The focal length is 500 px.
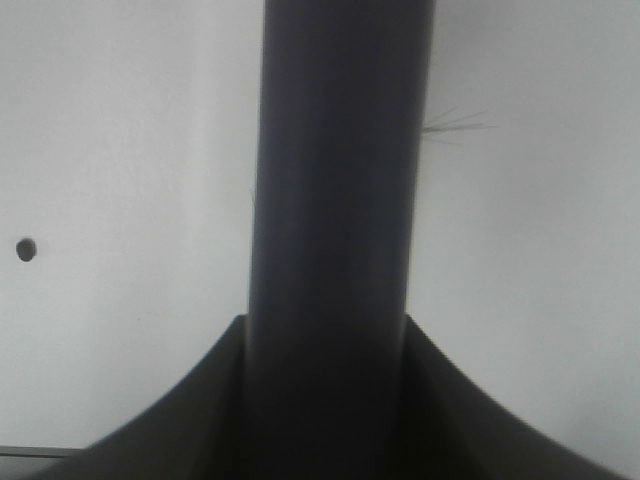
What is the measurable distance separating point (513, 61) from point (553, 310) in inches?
5.21

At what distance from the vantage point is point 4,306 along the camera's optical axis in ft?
0.812

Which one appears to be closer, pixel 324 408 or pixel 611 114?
pixel 324 408

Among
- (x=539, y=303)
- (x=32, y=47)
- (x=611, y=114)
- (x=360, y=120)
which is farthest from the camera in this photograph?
(x=539, y=303)

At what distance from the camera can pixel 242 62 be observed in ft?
0.725

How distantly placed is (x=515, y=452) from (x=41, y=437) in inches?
11.18

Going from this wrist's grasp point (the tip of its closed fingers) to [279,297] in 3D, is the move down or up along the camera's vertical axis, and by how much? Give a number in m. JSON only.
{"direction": "up", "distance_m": 0.018}

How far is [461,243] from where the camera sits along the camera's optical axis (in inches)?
10.03

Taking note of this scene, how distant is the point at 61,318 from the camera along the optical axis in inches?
9.90

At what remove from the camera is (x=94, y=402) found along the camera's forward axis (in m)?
0.267

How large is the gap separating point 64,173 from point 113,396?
0.120 meters

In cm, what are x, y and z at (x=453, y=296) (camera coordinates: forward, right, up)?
(26.4, 7.0, -3.9)

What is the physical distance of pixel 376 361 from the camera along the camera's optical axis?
0.295 feet

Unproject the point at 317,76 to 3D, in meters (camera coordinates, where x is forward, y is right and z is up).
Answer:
(0.082, 0.000, 0.024)

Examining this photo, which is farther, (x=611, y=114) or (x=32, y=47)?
(x=611, y=114)

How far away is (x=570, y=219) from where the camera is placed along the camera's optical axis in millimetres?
255

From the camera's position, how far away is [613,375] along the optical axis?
28.5 cm

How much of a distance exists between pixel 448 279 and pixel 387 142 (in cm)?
18.9

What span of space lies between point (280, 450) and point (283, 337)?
20mm

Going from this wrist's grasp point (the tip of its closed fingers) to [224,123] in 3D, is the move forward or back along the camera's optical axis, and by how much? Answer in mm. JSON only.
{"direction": "forward", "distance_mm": 108}

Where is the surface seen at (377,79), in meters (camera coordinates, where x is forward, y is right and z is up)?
(0.083, 0.009, 0.024)

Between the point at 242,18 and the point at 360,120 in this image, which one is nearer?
the point at 360,120

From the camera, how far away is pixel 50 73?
0.711 feet

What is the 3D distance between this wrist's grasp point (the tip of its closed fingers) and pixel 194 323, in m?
0.153

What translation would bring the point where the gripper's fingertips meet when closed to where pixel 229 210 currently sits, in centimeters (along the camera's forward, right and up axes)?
(12.0, -4.4, 3.7)

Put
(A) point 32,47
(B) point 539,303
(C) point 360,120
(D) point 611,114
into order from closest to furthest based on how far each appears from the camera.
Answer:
1. (C) point 360,120
2. (A) point 32,47
3. (D) point 611,114
4. (B) point 539,303

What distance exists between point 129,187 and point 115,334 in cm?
7.8
